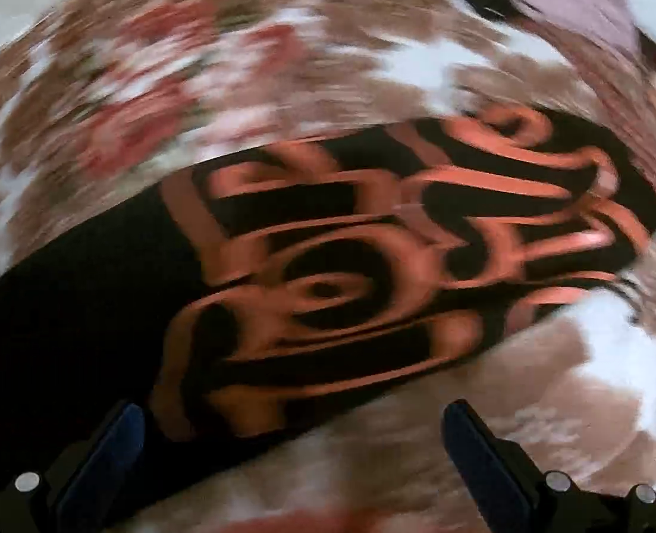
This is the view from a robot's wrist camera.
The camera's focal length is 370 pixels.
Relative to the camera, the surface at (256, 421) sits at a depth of 17.4cm.
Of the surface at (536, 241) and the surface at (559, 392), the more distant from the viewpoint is the surface at (536, 241).
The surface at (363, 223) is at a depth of 21.4cm.
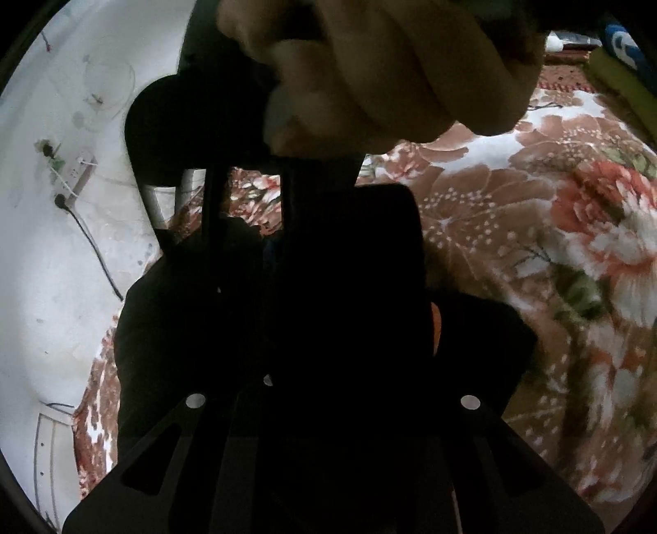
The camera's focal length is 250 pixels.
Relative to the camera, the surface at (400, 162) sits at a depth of 32.2cm.
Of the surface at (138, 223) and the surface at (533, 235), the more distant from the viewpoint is the surface at (138, 223).
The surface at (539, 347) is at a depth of 10.7cm.
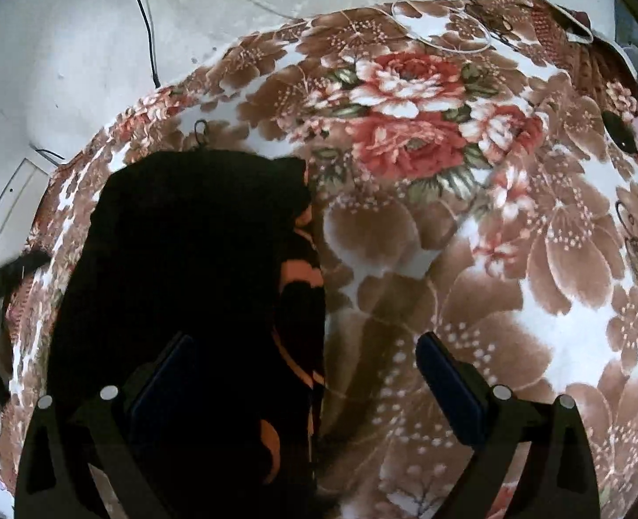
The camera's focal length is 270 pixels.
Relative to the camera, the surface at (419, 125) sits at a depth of 28.5cm.
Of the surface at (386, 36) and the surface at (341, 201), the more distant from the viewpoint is the surface at (386, 36).
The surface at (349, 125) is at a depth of 31.4cm.
